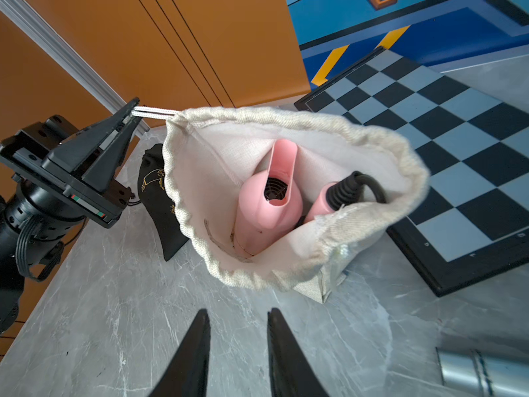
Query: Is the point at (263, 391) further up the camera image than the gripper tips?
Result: No.
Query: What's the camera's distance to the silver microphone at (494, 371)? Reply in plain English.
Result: I'd estimate 156 mm.
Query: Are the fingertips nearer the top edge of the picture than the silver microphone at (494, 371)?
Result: Yes.
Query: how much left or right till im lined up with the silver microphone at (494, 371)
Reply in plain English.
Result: Around 180 mm right.
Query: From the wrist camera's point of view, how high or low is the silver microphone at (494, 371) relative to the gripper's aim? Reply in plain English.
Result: You need 86 mm down.
